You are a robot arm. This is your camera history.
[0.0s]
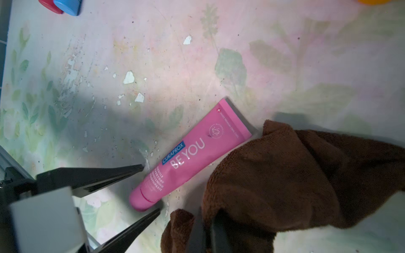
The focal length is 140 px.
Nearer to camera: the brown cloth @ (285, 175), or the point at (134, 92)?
It looks like the brown cloth @ (285, 175) is nearer.
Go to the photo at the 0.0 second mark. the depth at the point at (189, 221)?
I'd estimate 4.1 inches.
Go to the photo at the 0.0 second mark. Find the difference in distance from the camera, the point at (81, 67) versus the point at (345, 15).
I'd say 5.6 inches.
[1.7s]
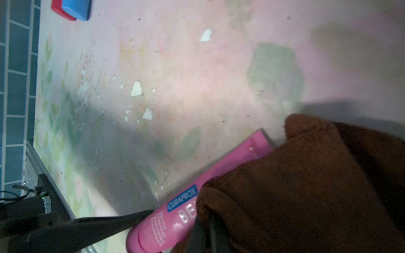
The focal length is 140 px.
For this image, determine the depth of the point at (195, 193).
I'd say 4.3 inches.
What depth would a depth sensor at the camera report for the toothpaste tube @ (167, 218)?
I'd say 4.5 inches.
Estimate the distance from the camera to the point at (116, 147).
Maybe 7.6 inches.
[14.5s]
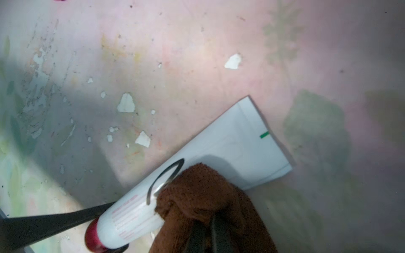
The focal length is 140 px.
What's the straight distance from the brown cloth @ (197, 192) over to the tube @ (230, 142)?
Roughly 1.3 inches.
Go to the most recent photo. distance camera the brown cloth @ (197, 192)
It's 3.1 inches away.
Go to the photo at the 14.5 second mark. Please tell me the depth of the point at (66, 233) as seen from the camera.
That's 6.9 inches.
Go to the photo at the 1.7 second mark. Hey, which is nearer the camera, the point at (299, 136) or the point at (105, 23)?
The nearer one is the point at (299, 136).
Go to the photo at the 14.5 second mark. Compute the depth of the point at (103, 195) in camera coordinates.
5.8 inches.
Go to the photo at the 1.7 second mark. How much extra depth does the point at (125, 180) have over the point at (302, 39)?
Depth difference is 3.8 inches.
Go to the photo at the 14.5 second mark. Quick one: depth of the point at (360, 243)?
Its depth is about 3.1 inches.
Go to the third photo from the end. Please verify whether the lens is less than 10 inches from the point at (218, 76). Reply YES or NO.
YES
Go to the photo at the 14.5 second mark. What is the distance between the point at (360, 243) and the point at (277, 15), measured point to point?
Close to 5.1 inches.
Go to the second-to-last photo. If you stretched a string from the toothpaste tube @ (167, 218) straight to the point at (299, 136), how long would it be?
About 4.3 inches apart.
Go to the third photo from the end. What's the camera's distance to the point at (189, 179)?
Maybe 6.4 inches.
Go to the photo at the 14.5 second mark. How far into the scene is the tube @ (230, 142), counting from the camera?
Its depth is about 3.6 inches.
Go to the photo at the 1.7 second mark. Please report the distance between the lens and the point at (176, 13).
The point at (176, 13) sits about 5.5 inches away.
